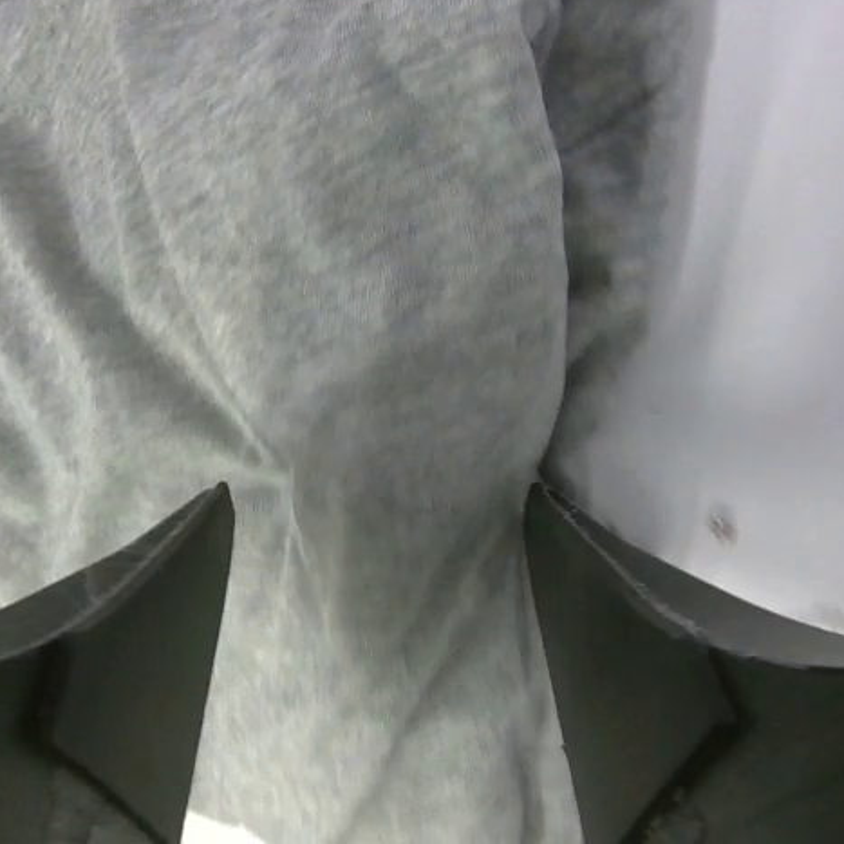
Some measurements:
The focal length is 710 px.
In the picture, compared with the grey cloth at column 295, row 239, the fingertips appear lower.
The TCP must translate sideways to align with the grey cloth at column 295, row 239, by 1.4 cm to the left.
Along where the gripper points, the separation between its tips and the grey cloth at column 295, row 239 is 2.5 cm.
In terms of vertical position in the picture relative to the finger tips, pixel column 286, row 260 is further up.
